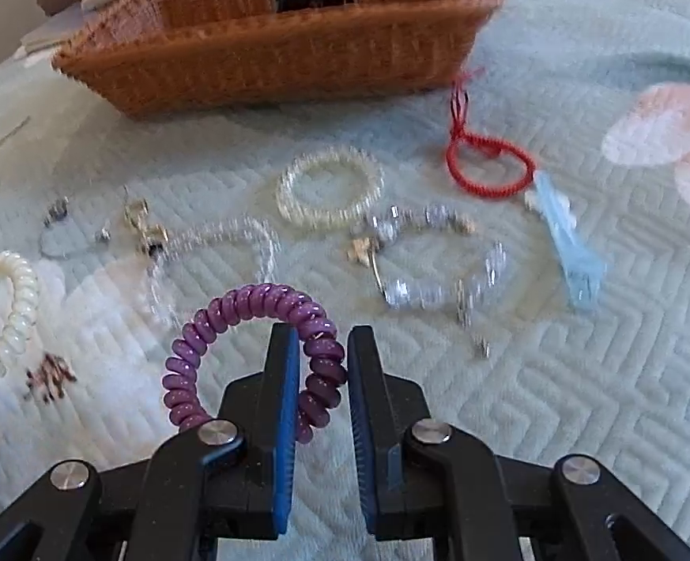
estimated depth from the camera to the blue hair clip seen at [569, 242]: 0.187 meters.
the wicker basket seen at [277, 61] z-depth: 0.249 meters.
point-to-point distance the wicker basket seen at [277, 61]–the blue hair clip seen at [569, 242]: 0.181 meters.
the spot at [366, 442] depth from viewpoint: 0.085 meters.
